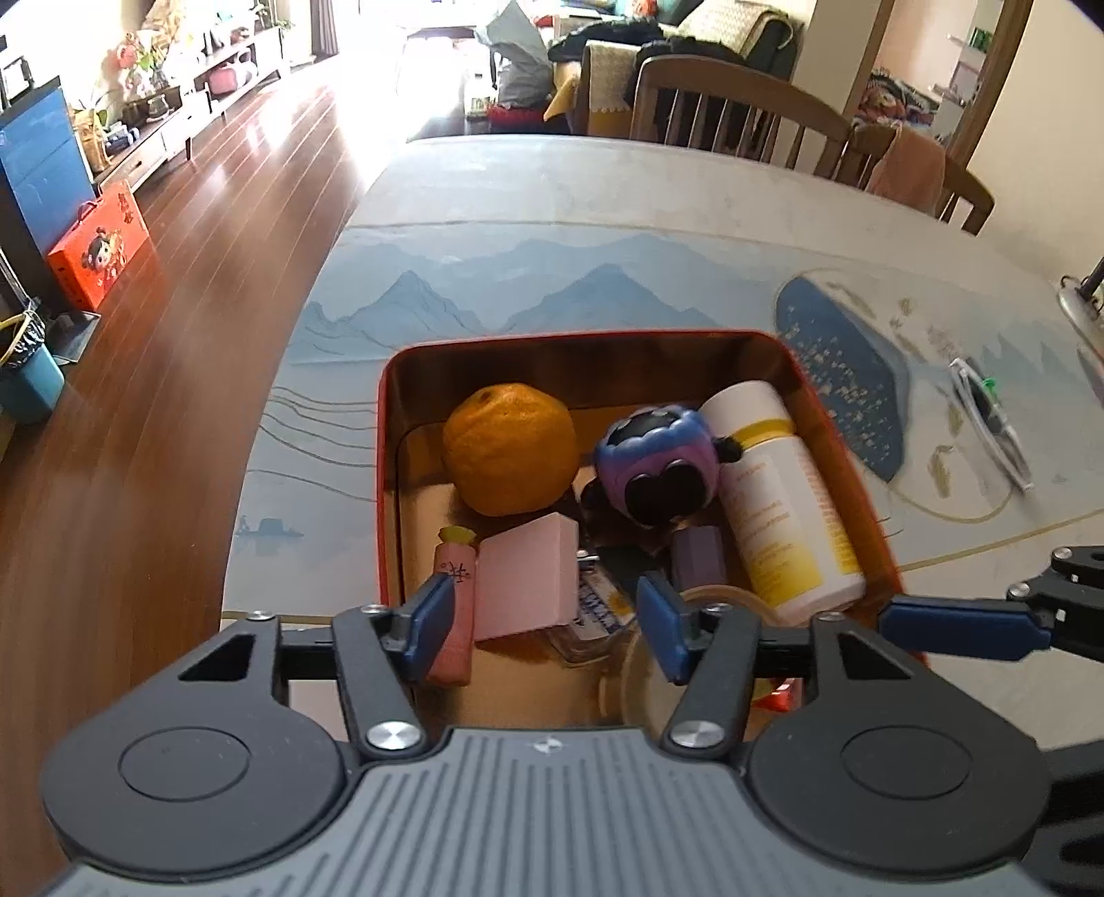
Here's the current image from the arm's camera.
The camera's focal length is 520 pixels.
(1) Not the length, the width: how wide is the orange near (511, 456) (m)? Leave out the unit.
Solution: 0.050
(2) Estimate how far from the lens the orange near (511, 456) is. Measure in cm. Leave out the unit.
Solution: 18.6
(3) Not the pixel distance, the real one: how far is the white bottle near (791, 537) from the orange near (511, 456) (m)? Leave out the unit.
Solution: 0.111
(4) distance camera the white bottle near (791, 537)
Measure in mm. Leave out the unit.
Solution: 181
